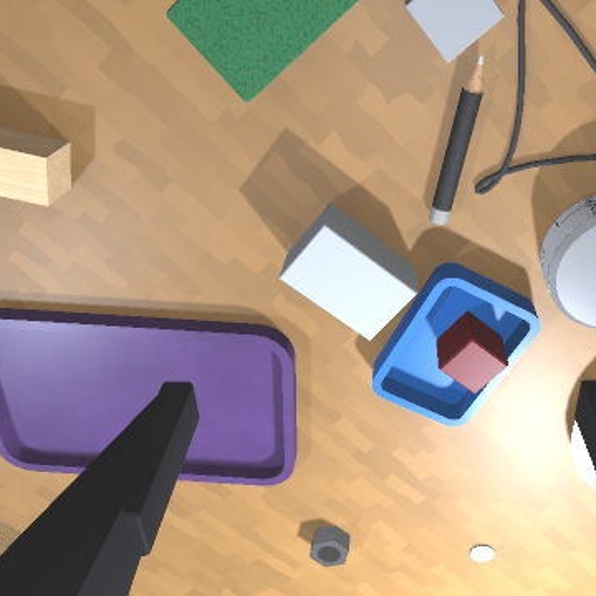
sideways and up-down end effector shift to the cube near (454, 22): right 35 millimeters and up 52 millimeters
the block near (471, 353) horizontal side vs hand: right
the block near (350, 272) side-to-side offset from the gripper axis: left 20 millimeters
TCP approach offset of the block near (471, 353): 224 millimeters
gripper lateral delta to the marker: right 44 millimeters
approach-axis distance from the jaw tips to the marker: 251 millimeters
the tray near (419, 356) left/right of gripper: right
